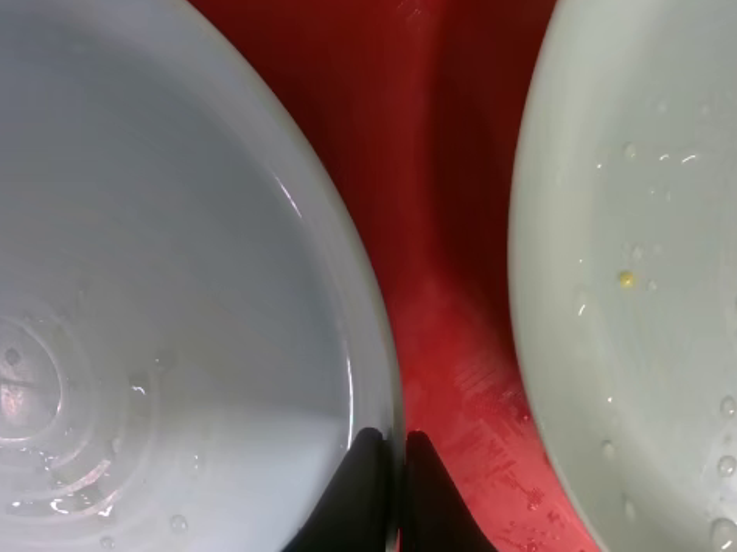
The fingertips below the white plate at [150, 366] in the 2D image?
Yes
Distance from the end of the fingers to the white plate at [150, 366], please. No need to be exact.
Roughly 55 millimeters
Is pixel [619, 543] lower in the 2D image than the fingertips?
Yes
